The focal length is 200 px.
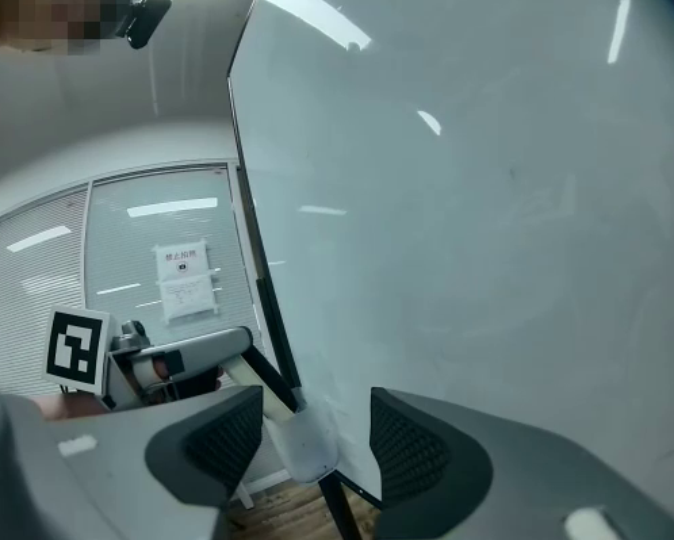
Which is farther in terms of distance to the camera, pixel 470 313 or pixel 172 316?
pixel 172 316

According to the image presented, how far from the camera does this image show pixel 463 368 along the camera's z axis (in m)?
0.096

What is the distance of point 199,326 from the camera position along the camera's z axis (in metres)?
1.003

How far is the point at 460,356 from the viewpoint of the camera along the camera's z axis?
97 millimetres

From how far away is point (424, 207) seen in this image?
0.107m

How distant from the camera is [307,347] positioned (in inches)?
9.04

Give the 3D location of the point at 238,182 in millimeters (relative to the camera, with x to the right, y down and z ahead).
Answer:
(-723, -681, 1399)

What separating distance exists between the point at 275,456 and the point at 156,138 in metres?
2.521

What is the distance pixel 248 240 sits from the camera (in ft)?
4.300

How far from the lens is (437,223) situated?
102 millimetres

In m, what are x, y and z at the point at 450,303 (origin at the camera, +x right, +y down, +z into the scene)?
(0.060, 0.017, 0.102)

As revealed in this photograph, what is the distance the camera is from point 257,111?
0.845 feet

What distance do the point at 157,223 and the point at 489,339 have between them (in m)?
1.578

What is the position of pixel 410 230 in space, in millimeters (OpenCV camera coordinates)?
(42, -23, 115)

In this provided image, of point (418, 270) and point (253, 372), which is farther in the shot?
point (253, 372)

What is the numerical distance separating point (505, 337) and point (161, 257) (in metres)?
1.454

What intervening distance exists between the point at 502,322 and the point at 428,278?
0.044 meters

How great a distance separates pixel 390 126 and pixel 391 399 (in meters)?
0.146

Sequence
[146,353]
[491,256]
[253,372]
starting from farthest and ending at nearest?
[253,372], [146,353], [491,256]

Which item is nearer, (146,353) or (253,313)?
(146,353)

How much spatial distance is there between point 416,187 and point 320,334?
0.161 metres

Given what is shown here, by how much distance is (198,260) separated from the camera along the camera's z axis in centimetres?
110.1

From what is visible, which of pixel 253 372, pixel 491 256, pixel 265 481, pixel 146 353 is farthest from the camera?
pixel 265 481
